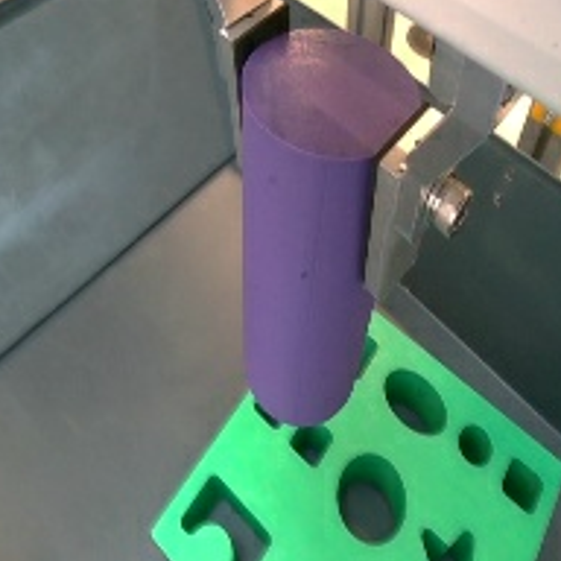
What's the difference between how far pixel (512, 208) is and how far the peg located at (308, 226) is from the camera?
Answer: around 24.7 centimetres
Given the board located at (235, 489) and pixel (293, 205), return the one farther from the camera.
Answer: the board located at (235, 489)
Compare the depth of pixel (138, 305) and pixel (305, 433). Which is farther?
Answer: pixel (138, 305)
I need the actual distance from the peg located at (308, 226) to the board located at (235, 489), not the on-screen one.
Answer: around 26.7 centimetres
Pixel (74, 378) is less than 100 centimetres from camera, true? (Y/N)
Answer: Y
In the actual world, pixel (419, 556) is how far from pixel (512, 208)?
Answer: around 22.2 centimetres
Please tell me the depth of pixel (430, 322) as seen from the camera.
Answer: around 47.6 centimetres
